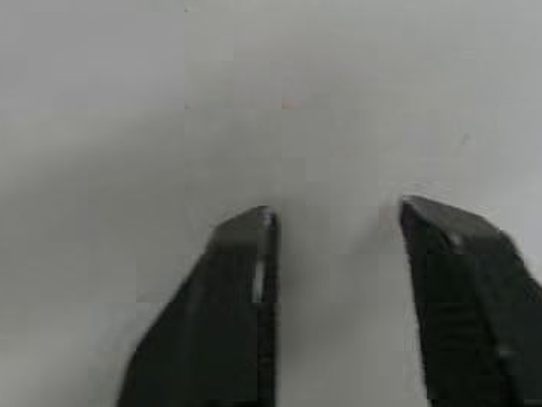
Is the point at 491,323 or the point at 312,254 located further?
the point at 312,254

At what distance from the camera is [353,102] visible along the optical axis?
0.11 meters

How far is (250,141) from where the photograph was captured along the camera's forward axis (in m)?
0.10

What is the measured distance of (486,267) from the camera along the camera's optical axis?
7.1 centimetres

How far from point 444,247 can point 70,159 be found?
60 millimetres

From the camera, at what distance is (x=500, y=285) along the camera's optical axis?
0.07m

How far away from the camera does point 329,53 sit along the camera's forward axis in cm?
10.7

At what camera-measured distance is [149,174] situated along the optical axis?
99mm

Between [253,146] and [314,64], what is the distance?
0.062 feet

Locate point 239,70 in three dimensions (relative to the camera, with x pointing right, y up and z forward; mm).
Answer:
(-5, 24, 104)

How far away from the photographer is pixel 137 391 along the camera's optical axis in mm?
64

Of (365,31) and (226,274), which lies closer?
(226,274)

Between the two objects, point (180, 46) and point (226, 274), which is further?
point (180, 46)

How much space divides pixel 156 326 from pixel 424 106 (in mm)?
68

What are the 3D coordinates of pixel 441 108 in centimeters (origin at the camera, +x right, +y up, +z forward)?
(3.2, 1.8, 11.1)

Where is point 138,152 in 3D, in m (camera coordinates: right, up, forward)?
(-0.022, 0.009, 0.099)

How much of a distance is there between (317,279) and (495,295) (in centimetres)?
4.0

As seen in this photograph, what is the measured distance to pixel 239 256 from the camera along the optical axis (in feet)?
0.25

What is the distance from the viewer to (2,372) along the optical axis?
91 millimetres

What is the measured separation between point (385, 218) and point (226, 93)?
0.04m
